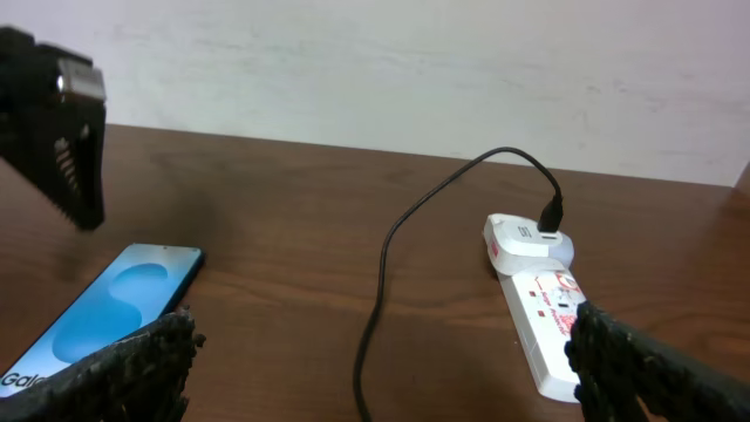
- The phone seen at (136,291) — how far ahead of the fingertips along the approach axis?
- Still 0.179 metres.
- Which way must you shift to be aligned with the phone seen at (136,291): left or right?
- Left, I think.
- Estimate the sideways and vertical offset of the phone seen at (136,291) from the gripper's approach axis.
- Shift 0.193 metres left and 0.117 metres down.
